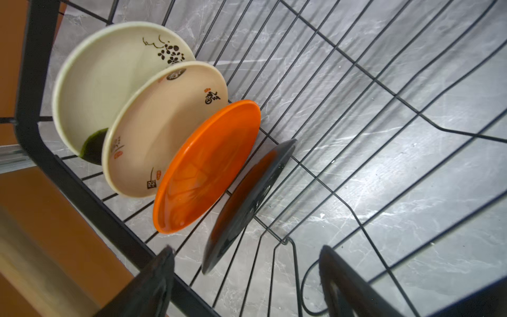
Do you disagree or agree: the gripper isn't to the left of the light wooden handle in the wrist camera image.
Agree.
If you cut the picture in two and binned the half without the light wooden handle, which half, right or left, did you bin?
Right.
